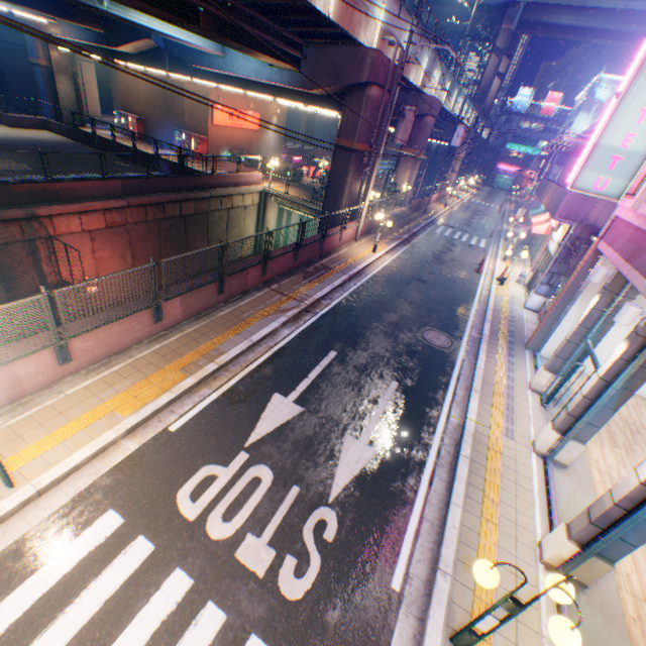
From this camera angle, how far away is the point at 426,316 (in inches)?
547

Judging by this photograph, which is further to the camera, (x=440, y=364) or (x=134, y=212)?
(x=134, y=212)

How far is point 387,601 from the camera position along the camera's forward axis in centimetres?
516

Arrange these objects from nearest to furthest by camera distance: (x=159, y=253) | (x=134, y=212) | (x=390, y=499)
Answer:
1. (x=390, y=499)
2. (x=134, y=212)
3. (x=159, y=253)

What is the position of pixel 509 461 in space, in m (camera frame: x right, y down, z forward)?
(4.50, 3.35, 7.80)

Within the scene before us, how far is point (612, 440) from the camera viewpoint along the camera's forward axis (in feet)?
30.3

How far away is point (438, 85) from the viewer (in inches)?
1160

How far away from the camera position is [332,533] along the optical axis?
584cm

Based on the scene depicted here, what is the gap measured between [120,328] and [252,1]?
13.7 metres

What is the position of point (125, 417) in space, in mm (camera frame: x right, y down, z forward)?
(-4100, 1961, 6711)

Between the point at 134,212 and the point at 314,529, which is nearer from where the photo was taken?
the point at 314,529

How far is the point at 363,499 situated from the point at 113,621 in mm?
4258

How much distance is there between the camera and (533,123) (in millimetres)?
73188

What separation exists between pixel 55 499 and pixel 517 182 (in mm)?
97332

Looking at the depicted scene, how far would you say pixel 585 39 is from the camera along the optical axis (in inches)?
1996

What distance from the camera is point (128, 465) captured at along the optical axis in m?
6.11

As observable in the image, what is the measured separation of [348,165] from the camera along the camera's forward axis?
1930 cm

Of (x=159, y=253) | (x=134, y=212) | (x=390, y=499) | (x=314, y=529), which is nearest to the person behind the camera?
(x=314, y=529)

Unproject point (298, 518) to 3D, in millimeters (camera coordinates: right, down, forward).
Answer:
(-455, 3593, 5941)

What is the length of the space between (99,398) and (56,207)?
41.3ft

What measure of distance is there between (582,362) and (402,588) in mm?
11094

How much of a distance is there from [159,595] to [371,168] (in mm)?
22316

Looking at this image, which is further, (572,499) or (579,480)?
(579,480)
